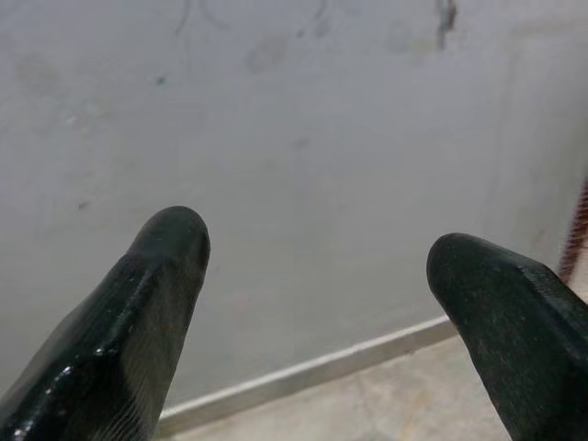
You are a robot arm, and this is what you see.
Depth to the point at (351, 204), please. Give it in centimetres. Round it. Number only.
80
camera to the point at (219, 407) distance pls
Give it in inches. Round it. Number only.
36
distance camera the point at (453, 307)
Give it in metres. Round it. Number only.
0.09
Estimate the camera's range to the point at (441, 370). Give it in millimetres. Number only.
1007
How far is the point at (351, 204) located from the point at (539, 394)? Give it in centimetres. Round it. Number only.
74
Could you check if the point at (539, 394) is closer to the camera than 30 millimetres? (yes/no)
No.
